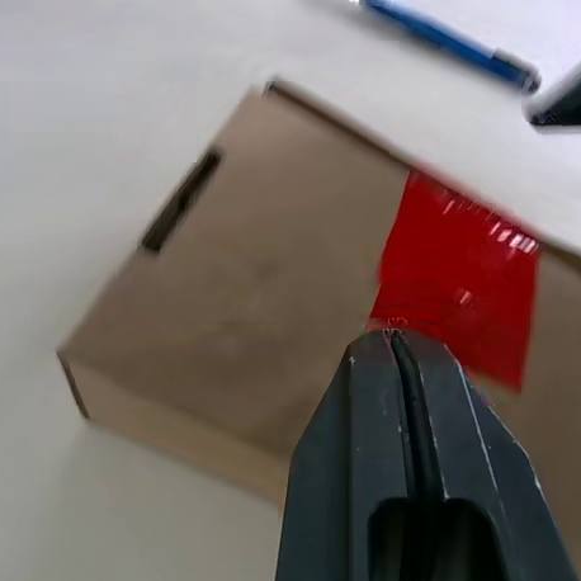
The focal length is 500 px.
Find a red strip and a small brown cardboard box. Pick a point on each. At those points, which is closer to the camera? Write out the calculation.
Red strip: pixel (458, 265), depth ≈ 12.9 cm
Small brown cardboard box: pixel (204, 354), depth ≈ 9.9 cm
Comparison: 9.9 < 12.9
Closer to the camera: small brown cardboard box
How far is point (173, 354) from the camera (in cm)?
9.7
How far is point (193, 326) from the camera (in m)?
0.100
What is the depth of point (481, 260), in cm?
13.2
